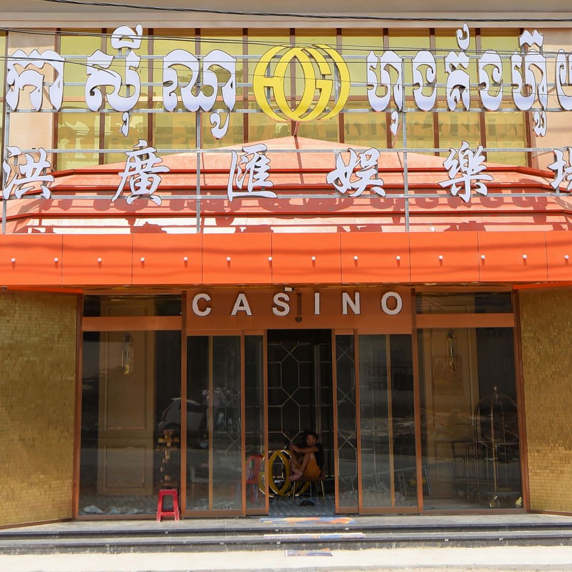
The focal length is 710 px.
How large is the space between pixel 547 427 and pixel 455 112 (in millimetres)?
5813

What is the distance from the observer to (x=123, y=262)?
10516mm

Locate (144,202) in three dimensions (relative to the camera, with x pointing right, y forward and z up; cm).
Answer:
(-248, 1245, 146)

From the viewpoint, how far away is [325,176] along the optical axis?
1271 cm

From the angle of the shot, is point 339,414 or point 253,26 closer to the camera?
point 339,414

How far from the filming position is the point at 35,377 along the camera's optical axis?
11758mm

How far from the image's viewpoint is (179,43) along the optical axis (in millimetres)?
14344

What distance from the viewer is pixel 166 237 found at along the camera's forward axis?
1058 cm

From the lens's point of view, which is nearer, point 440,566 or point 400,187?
point 440,566

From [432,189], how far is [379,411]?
13.4 ft

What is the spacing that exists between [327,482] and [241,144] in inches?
266

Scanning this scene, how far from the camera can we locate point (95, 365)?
1202 cm

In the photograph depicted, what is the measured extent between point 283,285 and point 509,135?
6366 mm

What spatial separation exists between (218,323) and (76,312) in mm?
2455

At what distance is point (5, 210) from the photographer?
11102mm

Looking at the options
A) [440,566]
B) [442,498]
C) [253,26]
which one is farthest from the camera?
[253,26]

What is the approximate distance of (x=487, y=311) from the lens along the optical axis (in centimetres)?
1224

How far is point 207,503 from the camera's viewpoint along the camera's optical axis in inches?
457

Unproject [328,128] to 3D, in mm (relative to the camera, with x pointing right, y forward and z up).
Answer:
(850, 14320, 3169)

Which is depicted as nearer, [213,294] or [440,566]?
[440,566]

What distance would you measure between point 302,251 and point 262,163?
1.87m

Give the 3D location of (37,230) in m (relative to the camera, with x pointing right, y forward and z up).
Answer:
(-4.17, 11.90, 0.94)

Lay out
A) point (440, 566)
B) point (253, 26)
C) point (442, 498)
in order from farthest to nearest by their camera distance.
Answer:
point (253, 26) → point (442, 498) → point (440, 566)
